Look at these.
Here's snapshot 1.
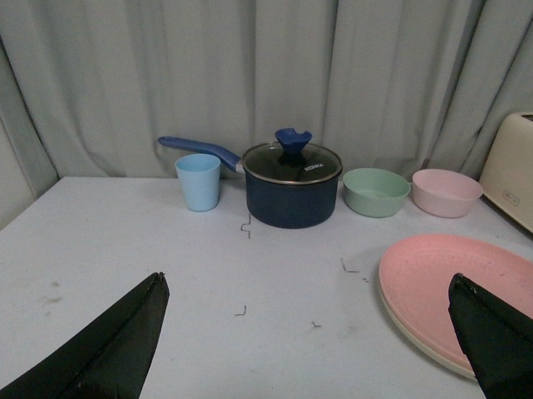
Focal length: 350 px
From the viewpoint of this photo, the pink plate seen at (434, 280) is 18 inches away.
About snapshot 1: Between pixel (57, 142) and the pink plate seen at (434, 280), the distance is 27 inches.
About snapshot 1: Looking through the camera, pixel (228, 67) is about 23 inches away.
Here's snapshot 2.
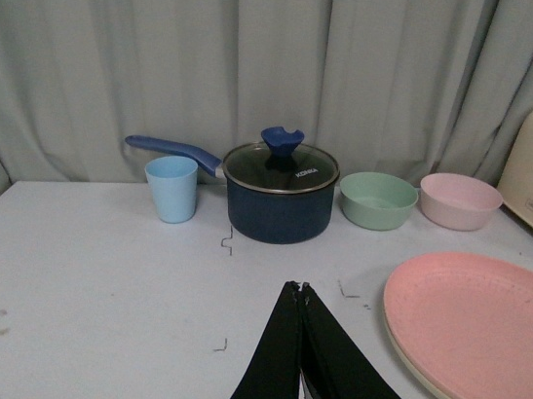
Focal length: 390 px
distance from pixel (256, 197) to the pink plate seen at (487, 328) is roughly 12 inches
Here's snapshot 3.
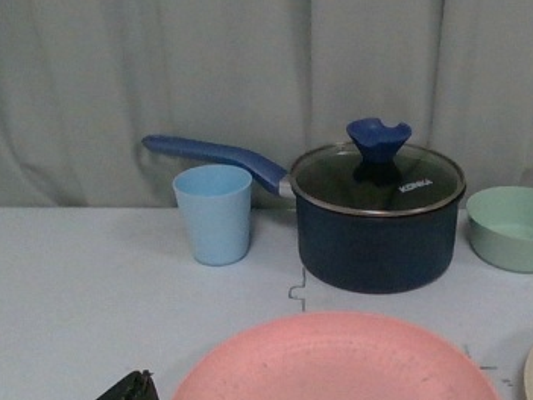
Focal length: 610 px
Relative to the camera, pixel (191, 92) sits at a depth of 25 inches.
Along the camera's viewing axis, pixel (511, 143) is 25 inches out.
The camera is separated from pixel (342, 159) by 24 inches.
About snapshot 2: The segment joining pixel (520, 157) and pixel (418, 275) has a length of 12 inches.
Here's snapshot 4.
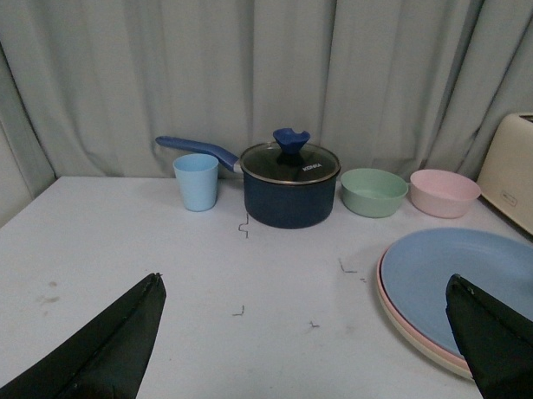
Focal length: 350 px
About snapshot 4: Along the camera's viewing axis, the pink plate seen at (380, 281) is 16 inches out.
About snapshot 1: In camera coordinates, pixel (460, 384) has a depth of 13 inches.
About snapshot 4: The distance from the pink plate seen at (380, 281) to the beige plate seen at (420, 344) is 3 inches.
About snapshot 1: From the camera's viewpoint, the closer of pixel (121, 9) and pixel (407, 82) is pixel (121, 9).
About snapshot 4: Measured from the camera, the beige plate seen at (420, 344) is 14 inches away.
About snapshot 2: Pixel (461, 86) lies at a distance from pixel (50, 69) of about 24 inches.
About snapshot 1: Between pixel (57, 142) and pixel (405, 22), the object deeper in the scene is pixel (57, 142).
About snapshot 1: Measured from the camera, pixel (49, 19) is 21 inches away.
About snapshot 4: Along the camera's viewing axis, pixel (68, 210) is 24 inches out.
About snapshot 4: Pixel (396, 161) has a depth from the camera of 27 inches.
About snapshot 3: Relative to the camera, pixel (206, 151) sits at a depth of 25 inches.
